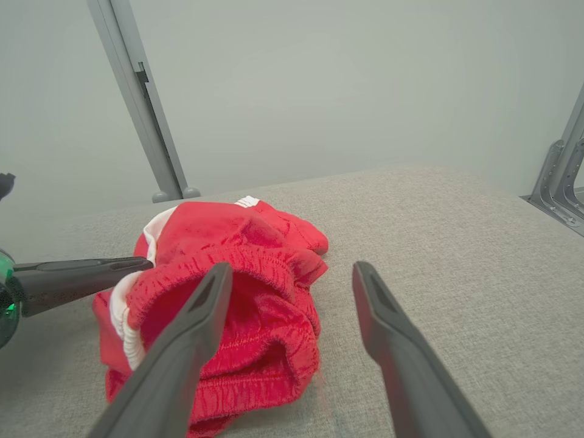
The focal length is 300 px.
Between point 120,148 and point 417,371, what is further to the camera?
point 120,148

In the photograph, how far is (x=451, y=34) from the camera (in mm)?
630

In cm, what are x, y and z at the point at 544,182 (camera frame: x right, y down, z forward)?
(69.5, -10.2, 83.3)

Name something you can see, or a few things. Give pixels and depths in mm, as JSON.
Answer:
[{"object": "garment", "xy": [255, 313], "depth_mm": 143}, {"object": "bracket", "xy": [569, 184], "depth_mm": 820}]

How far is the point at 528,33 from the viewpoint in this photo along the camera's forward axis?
64.5 cm

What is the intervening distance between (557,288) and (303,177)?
576mm

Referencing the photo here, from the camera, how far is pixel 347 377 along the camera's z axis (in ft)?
0.558

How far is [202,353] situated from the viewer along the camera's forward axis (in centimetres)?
7.5

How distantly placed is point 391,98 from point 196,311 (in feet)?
2.329

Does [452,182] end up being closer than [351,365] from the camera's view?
No

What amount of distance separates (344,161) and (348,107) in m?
0.122

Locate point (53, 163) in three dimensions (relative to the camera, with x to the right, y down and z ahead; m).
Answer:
(-0.514, -0.119, 0.639)

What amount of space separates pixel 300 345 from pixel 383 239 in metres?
0.172

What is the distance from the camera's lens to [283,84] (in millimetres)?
634

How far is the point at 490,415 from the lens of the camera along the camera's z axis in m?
0.148

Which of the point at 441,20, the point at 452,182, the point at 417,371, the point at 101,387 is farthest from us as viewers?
the point at 441,20

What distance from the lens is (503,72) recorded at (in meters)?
0.684

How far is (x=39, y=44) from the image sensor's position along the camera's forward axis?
53.4cm
